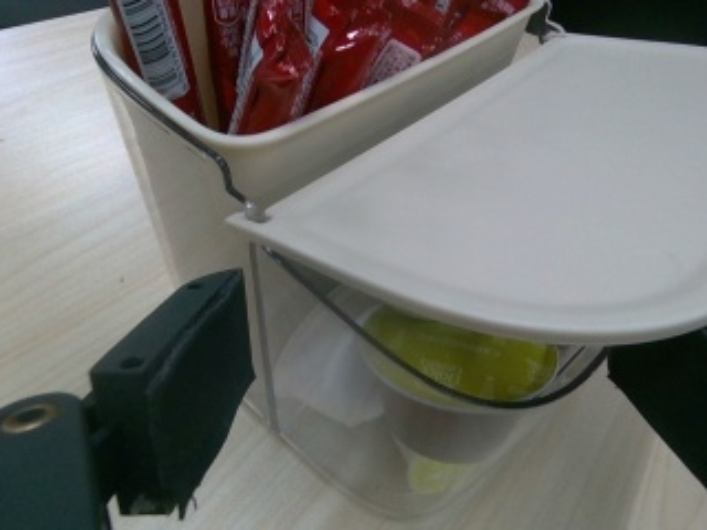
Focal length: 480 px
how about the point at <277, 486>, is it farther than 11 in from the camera Nope.
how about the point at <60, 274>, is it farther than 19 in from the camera Nope.
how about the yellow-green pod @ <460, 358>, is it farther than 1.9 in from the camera Yep.
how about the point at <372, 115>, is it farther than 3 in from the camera Yep.
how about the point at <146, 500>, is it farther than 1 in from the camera Yep.
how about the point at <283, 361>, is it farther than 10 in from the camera Nope.
